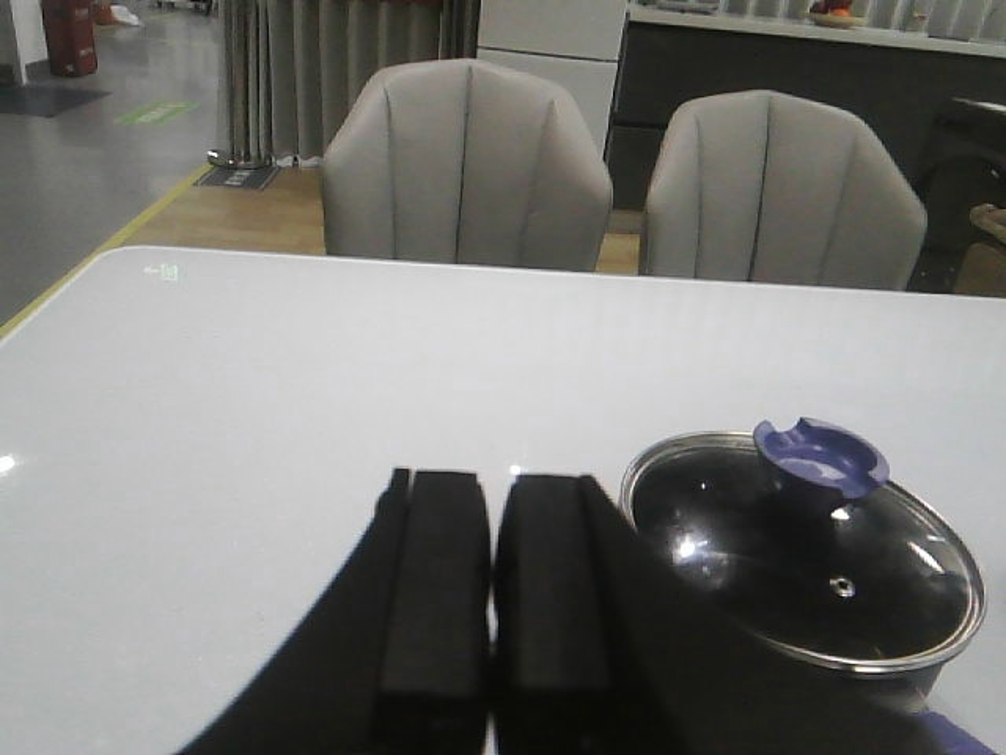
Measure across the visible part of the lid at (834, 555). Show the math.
Physical span: about 17.3 cm
Endpoints: (680, 437), (958, 651)
Apparent span = sqrt((958 - 680)^2 + (651 - 437)^2) = 351 px
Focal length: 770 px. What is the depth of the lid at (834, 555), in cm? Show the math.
Depth = focal length * physical span / apparent span = 770 * 17.3 / 351 = 38.0 cm
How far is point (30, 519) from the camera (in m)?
0.465
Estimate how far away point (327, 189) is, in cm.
122.5
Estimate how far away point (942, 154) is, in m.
2.129
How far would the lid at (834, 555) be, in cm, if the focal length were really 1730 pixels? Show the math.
Depth = focal length * physical span / apparent span = 1730 * 17.3 / 351 = 85.3 cm
